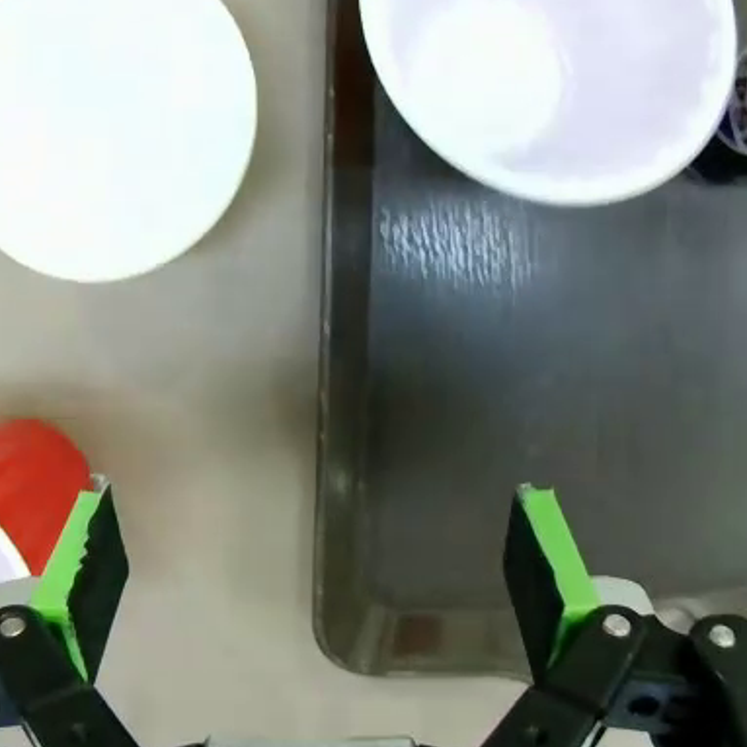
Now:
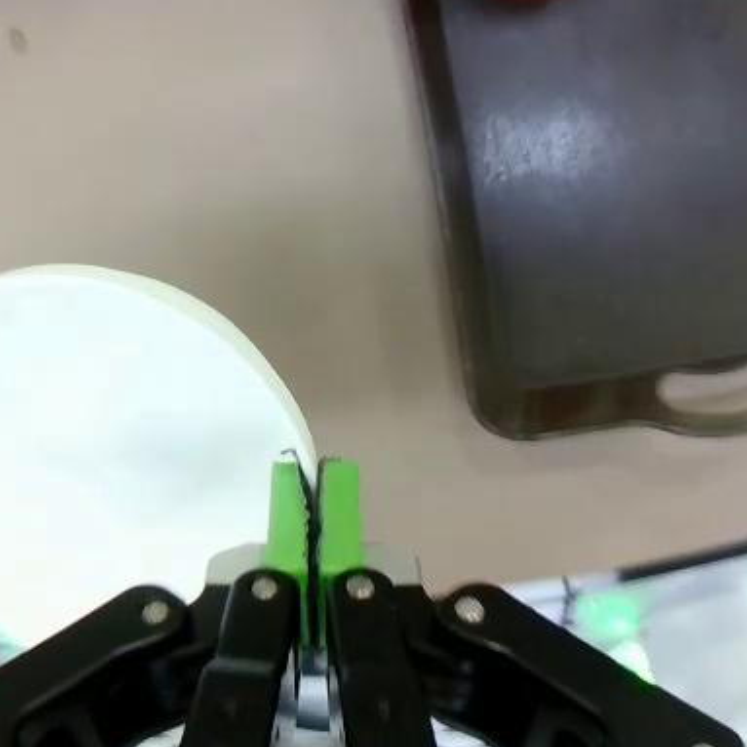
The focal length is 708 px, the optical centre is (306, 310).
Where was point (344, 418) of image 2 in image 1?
[169, 601]
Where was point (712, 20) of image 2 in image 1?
[702, 226]
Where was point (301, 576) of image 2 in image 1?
on the gripper
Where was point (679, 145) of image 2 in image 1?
[627, 369]
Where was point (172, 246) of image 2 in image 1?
[1, 369]
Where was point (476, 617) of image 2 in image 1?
on the gripper
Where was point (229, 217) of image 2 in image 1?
[70, 352]
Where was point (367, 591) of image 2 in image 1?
on the gripper
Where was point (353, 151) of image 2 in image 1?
[231, 306]
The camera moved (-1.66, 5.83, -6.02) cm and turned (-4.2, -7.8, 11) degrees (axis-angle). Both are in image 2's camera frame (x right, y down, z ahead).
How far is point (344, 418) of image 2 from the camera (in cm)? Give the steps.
Match in image 1: (169, 601)
Lens distortion: too large to triangulate
Depth by eye ≈ 37.3 cm
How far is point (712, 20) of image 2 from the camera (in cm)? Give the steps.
Match in image 1: (702, 226)
Lens distortion: too large to triangulate
Depth by eye ≈ 29.5 cm
